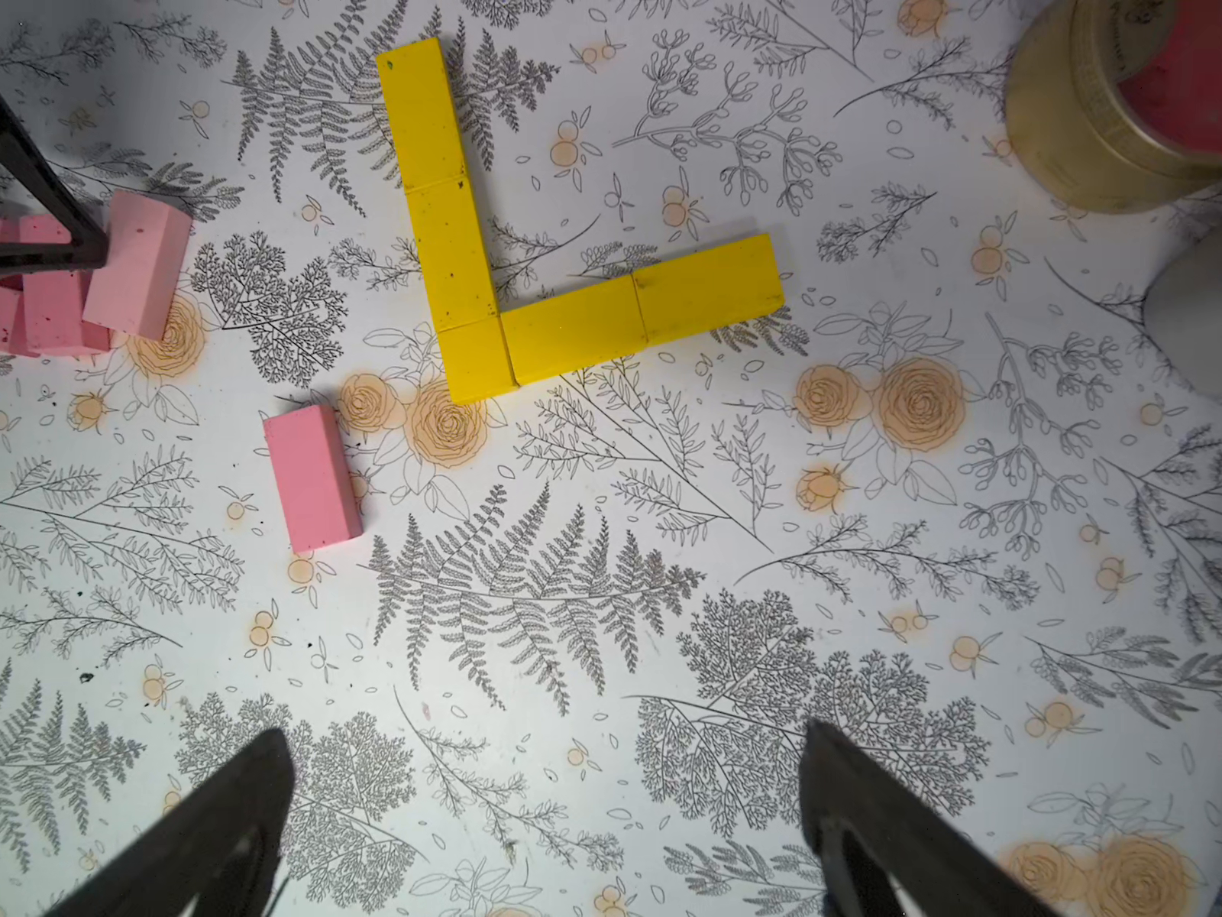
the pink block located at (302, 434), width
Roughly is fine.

My estimate is 3 cm.

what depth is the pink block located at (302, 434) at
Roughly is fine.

The depth is 24 cm.

